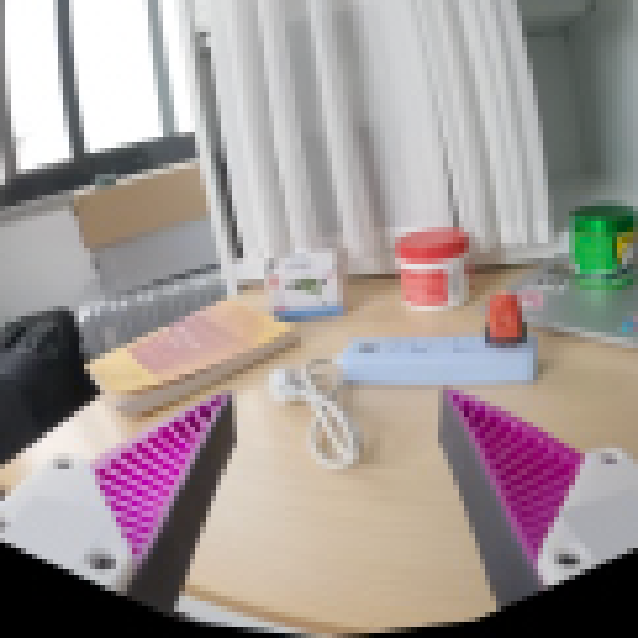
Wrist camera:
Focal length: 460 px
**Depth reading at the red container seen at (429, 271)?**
Approximately 56 cm

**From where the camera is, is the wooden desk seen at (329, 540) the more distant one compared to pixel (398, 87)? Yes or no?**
No

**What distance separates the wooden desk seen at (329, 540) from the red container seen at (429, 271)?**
Approximately 37 cm

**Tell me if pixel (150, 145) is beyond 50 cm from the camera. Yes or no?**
Yes

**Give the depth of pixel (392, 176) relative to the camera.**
Approximately 65 cm

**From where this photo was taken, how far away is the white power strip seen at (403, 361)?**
Approximately 43 cm

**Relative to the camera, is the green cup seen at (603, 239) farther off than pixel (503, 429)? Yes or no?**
Yes

